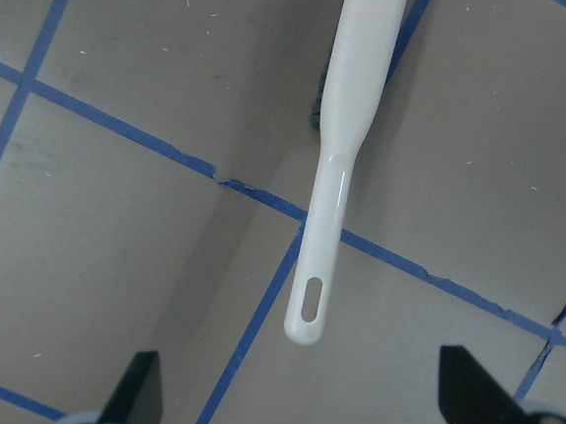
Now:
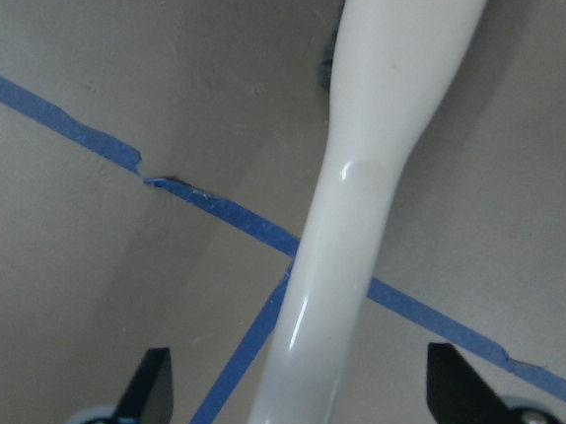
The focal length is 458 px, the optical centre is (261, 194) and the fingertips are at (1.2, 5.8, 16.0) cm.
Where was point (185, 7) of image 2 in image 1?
[240, 89]
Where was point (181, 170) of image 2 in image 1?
[238, 175]
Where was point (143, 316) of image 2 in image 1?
[216, 263]
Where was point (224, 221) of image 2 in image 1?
[262, 203]
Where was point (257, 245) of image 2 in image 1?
[281, 216]
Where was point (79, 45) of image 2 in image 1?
[184, 112]
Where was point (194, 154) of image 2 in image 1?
[245, 166]
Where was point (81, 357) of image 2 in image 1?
[178, 292]
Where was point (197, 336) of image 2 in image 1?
[248, 275]
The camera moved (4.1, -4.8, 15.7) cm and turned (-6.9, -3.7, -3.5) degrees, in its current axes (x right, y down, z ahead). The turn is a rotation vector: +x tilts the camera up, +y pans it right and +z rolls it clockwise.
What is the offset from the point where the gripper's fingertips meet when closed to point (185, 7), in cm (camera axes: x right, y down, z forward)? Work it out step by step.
Match in image 1: (240, 89)
Lens distortion: small
Without the rotation = (240, 89) rotated by (6.9, 3.7, 3.5) degrees = (278, 29)
Parallax in x = 278 - 185 = 93 px
Pixels from centre = 278 - 261 = 17 px
Depth = (focal length * move right - pixels from centre * move ahead) / parallax = (458 * 4.1 - 17 * 15.7) / 93 = (1877.8 - 266.9) / 93 = 1610.9 / 93 = 17.3 cm
Right of the camera = (x - centre x) * depth / focal length = (185 - 261) * 17.3 / 458 = -2.9 cm
Down from the camera = (y - centre y) * depth / focal length = (7 - 194) * 17.3 / 458 = -7.1 cm
From the fingertips = (right, down, depth) - fingertips = (-2.9, -7.1, 17.3) - (1.2, 5.8, 16.0) = (-4.1, -12.9, 1.3) cm
Between the fingers? no
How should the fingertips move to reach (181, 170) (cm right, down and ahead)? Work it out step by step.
Match in image 1: (238, 175)
Lens distortion: small
Without the rotation = (238, 175) rotated by (6.9, 3.7, 3.5) degrees = (270, 119)
Parallax in x = 270 - 181 = 89 px
Pixels from centre = 270 - 261 = 9 px
Depth = (focal length * move right - pixels from centre * move ahead) / parallax = (458 * 4.1 - 9 * 15.7) / 89 = (1877.8 - 141.3) / 89 = 1736.5 / 89 = 19.5 cm
Right of the camera = (x - centre x) * depth / focal length = (181 - 261) * 19.5 / 458 = -3.4 cm
Down from the camera = (y - centre y) * depth / focal length = (170 - 194) * 19.5 / 458 = -1.0 cm
From the fingertips = (right, down, depth) - fingertips = (-3.4, -1.0, 19.5) - (1.2, 5.8, 16.0) = (-4.6, -6.8, 3.5) cm
Between the fingers? no
